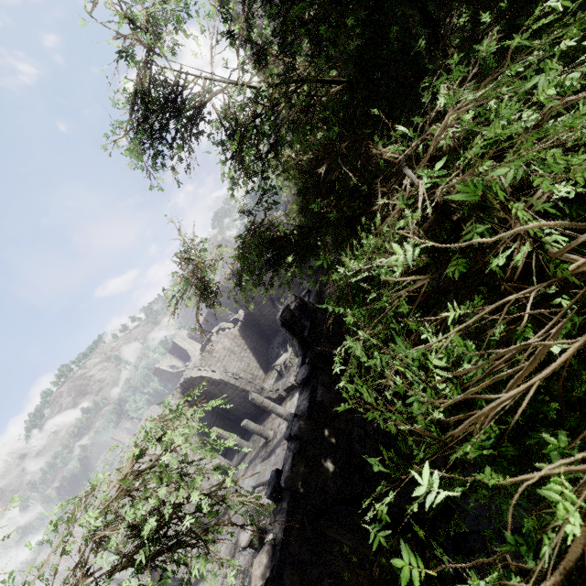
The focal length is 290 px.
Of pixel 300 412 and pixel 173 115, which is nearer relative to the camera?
pixel 173 115

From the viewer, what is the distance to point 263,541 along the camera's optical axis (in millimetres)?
7473

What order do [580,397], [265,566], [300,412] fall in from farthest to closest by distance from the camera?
[300,412]
[265,566]
[580,397]

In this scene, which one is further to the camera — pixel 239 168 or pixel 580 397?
pixel 239 168

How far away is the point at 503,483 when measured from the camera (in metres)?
0.75

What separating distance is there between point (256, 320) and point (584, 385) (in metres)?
30.5

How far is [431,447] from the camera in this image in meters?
1.04

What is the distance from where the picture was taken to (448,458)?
8.54 metres

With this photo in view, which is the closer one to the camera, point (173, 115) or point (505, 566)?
point (173, 115)

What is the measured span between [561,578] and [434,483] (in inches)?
10.7

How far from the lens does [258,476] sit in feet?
57.7

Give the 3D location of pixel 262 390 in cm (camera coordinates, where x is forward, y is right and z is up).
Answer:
(2269, -238, -755)

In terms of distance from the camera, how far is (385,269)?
5.78 feet

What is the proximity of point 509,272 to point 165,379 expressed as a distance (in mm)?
51434

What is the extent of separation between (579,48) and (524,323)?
215 cm

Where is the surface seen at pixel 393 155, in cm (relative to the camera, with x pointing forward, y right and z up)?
(304, 104, 143)

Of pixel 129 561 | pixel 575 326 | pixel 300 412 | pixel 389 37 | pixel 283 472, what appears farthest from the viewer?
pixel 300 412

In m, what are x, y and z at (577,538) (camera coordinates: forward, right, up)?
(0.61, 0.60, -0.52)

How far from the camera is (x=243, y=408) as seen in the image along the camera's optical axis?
2438cm

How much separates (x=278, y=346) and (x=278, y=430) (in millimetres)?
10898

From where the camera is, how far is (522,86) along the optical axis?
59.9 inches

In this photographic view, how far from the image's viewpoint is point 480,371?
3.05 ft

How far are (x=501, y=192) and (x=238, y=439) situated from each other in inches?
958
